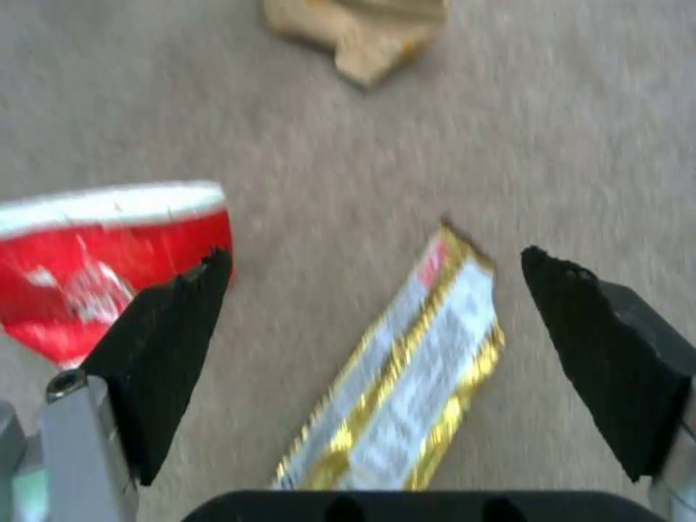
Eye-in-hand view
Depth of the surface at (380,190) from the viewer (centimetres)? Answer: 28.4
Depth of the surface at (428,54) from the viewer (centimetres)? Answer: 33.7
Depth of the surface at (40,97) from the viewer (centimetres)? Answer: 31.2
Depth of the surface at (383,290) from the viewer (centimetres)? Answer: 25.6
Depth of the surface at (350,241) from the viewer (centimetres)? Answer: 26.8
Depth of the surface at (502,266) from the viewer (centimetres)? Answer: 26.4
